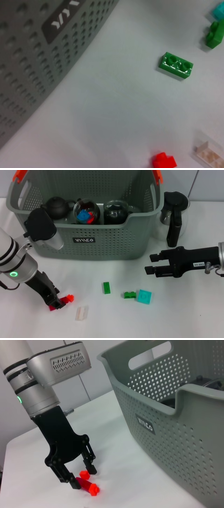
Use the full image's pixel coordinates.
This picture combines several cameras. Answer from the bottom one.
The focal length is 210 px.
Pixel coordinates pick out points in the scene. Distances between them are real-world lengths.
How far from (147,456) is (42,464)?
0.886 feet

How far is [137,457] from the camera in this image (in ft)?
1.395

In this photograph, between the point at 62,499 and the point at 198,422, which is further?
the point at 62,499

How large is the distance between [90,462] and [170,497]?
6.26 inches

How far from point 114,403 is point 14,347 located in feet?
1.325

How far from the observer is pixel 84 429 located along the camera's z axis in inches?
23.52

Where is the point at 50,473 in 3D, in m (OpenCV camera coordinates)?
(-0.144, 0.110, 0.485)

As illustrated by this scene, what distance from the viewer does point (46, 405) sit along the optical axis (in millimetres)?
318

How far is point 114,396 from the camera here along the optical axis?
71.4 cm

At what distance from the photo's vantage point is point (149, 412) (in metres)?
0.285

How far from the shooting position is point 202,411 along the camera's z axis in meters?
0.185

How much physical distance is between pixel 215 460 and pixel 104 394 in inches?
23.00

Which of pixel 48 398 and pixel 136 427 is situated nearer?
pixel 48 398

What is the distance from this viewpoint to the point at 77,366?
30.4 cm

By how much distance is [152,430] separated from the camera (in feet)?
1.017

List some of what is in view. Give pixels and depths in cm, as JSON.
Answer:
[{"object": "dark red block", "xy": [84, 484], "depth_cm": 39.0}]

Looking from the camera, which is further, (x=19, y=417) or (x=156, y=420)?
(x=19, y=417)

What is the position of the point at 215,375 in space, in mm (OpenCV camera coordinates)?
(233, -115, 494)
